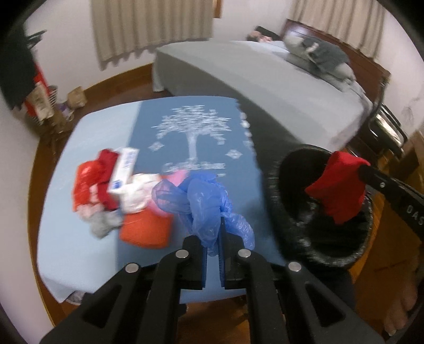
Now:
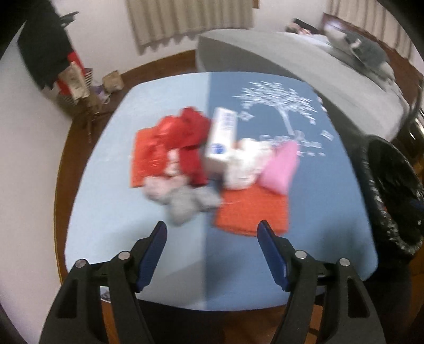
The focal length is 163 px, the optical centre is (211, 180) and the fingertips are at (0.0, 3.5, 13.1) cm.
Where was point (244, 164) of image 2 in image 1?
[129, 196]
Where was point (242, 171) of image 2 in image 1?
[129, 201]
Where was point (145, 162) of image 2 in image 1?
[76, 195]
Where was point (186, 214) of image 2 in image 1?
[99, 232]
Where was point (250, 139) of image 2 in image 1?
[141, 174]
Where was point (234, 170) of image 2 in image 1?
[124, 200]
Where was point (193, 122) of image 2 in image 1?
[106, 162]
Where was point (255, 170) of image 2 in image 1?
[146, 198]
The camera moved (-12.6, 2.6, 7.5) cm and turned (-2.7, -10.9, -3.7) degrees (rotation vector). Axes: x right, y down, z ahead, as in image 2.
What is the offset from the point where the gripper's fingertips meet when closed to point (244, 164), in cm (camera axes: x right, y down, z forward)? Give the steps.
Same point in image 1: (129, 196)
Lens distortion: too large to triangulate
Depth ≈ 18.7 cm
Right of the camera = (x − centre x) × depth / focal length = (244 − 211) × 18.7 / 163 = 3.8 cm
Down from the camera = (y − centre y) × depth / focal length = (164 − 180) × 18.7 / 163 = -1.8 cm
From the fingertips = (right, down, depth) − fingertips = (3.8, -1.8, 18.7) − (0.0, 3.5, 13.1) = (3.8, -5.3, 5.6) cm
If I closed now, would that point be between the fingertips? no
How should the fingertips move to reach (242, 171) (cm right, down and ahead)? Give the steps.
Same point in image 1: (129, 201)
Lens distortion: too large to triangulate
Depth ≈ 19.0 cm
Right of the camera = (x − centre x) × depth / focal length = (242 − 211) × 19.0 / 163 = 3.6 cm
Down from the camera = (y − centre y) × depth / focal length = (171 − 180) × 19.0 / 163 = -1.0 cm
From the fingertips = (right, down, depth) − fingertips = (3.6, -1.0, 19.0) − (0.0, 3.5, 13.1) = (3.6, -4.5, 5.9) cm
If I closed now, would that point be between the fingertips? no
